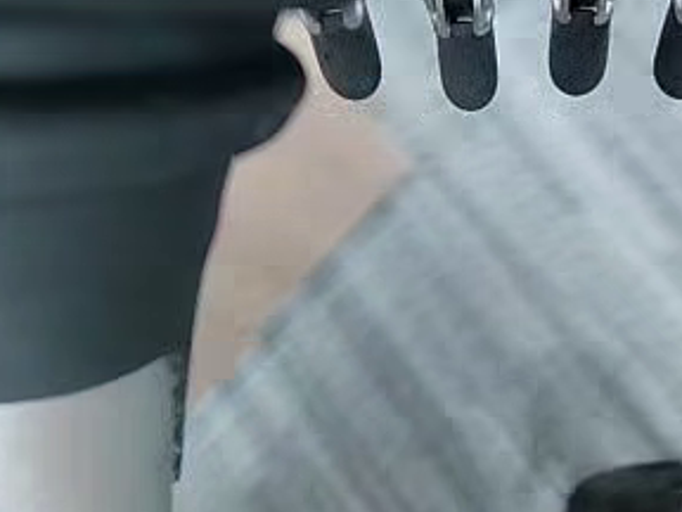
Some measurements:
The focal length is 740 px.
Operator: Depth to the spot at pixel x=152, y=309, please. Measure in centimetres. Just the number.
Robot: 7.1
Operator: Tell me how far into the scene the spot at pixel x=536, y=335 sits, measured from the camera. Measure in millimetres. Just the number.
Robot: 547
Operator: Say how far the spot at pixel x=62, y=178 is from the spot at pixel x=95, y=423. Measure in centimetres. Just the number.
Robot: 2.8
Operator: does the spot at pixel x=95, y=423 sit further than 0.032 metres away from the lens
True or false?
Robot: True
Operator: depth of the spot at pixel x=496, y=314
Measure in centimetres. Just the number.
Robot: 55.9
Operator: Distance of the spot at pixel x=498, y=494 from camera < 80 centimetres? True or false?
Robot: True
